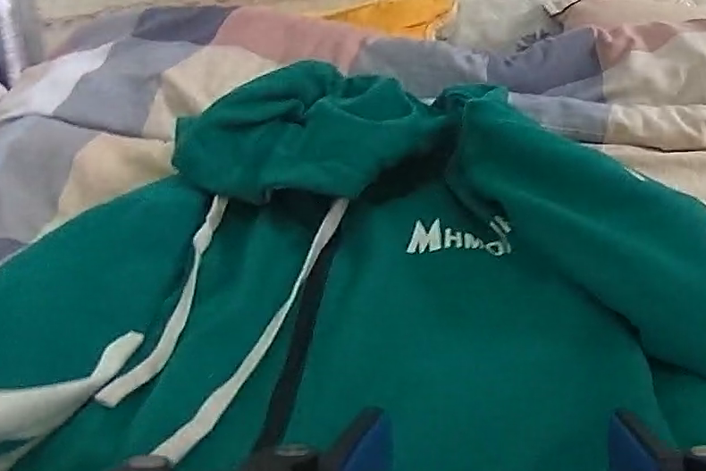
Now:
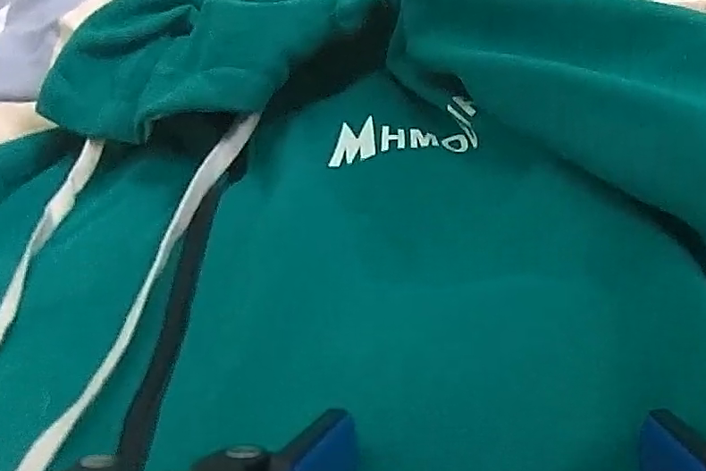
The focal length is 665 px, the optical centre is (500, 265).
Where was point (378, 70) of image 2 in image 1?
[438, 179]
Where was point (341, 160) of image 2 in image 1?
[416, 248]
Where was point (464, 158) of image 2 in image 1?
[500, 260]
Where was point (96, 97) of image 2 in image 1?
[225, 163]
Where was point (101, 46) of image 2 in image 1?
[231, 123]
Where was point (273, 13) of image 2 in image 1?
[372, 130]
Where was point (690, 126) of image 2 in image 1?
[641, 266]
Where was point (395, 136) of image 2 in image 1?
[454, 237]
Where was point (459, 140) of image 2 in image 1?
[497, 246]
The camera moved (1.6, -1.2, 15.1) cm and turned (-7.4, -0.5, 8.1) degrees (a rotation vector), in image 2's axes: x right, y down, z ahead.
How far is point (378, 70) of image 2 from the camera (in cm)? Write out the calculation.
Match in image 1: (438, 179)
Lens distortion: too large to triangulate
Estimated depth ≈ 39.9 cm
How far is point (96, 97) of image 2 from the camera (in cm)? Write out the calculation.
Match in image 1: (225, 163)
Lens distortion: too large to triangulate
Estimated depth ≈ 37.6 cm
